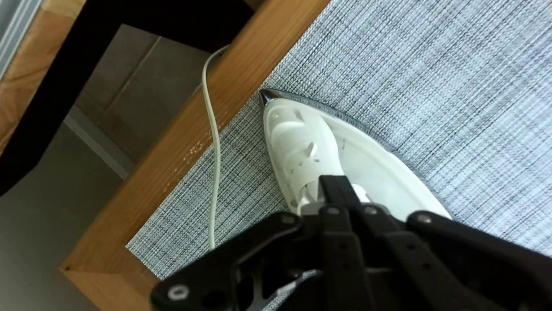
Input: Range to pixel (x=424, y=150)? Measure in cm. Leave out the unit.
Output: 29.8
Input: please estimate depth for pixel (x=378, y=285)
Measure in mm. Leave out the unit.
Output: 90
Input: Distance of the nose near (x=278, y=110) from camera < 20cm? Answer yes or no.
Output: no
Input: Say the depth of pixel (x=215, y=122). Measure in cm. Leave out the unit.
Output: 32.5
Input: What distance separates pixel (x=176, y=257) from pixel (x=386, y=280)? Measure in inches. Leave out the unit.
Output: 12.8
